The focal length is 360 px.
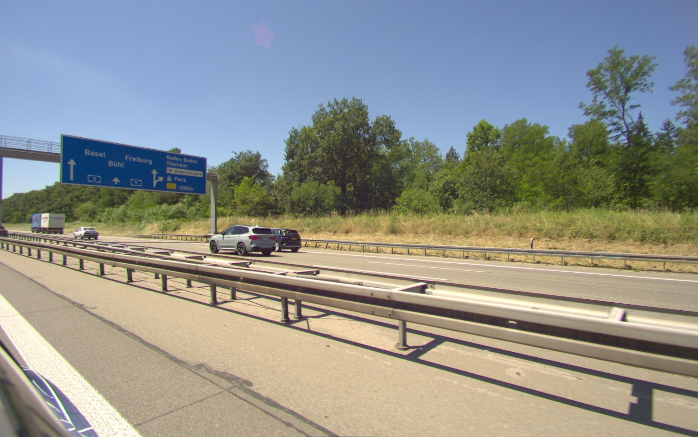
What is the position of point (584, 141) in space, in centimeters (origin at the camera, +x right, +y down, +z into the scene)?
(2941, -897, 4426)

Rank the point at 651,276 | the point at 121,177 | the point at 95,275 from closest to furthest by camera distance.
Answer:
the point at 95,275 < the point at 651,276 < the point at 121,177

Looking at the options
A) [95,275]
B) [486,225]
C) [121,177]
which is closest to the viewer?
[95,275]

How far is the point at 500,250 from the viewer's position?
67.7ft

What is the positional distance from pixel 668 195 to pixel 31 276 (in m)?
38.3

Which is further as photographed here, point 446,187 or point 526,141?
point 526,141

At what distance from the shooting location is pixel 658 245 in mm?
18433

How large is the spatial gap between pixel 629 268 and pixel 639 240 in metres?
3.18

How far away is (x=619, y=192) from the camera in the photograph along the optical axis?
101 ft

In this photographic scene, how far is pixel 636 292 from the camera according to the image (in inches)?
367

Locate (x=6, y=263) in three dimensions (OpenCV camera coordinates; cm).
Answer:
(-1301, 174, 1399)

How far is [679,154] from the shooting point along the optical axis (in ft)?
96.5

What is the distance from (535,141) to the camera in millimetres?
50356

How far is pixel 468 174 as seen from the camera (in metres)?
40.6

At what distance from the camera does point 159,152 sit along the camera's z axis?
40475 millimetres

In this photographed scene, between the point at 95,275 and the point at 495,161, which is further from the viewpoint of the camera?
the point at 495,161

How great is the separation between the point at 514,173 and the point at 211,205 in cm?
4081

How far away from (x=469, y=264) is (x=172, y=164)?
1407 inches

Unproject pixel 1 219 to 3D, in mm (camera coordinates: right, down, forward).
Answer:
(-29030, 136, 30749)

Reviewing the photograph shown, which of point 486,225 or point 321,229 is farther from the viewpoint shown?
point 321,229

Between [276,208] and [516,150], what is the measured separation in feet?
143

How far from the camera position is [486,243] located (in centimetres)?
2369

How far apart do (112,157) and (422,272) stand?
36227 mm
